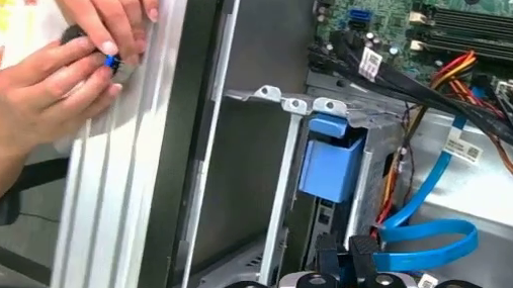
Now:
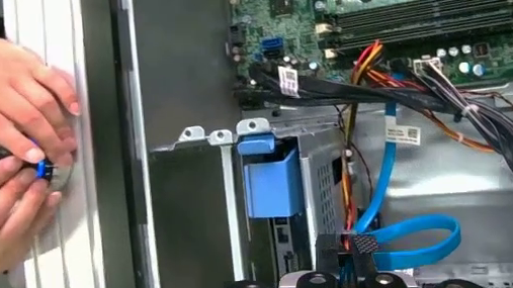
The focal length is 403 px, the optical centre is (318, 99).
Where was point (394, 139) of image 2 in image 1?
[451, 151]
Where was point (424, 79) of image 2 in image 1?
[504, 103]
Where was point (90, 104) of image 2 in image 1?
[183, 34]
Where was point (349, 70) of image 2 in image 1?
[428, 67]
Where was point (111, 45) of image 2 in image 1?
out of view
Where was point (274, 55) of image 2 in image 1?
[359, 27]
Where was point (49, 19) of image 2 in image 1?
out of view
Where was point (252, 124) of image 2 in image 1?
[330, 105]
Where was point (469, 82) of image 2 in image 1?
out of view
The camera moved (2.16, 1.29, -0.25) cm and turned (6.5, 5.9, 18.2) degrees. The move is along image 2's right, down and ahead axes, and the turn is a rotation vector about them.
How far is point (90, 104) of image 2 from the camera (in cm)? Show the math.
Match in image 1: (183, 34)
Lens distortion: small
Corrected for the turn = (183, 34) rotated by (-6.5, -5.9, -18.2) degrees = (130, 131)
Shift in x = 130 - 90 = 40 px
Pixels from centre = 130 - 318 = -188 px
Depth = (focal length × move right - pixels from centre × move ahead) / shift = (403 × 2.16 - (-188) × (-0.25)) / 40 = (870.48 - 47) / 40 = 823.48 / 40 = 20.6 cm
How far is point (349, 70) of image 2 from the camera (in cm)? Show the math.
Match in image 1: (428, 67)
Lens distortion: small
Corrected for the turn = (428, 67) rotated by (-6.5, -5.9, -18.2) degrees = (377, 87)
Shift in x = 377 - 349 = 28 px
Pixels from centre = 377 - 318 = 59 px
Depth = (focal length × move right - pixels from centre × move ahead) / shift = (403 × 2.16 - 59 × (-0.25)) / 28 = (870.48 - (-14.75)) / 28 = 885.23 / 28 = 31.6 cm
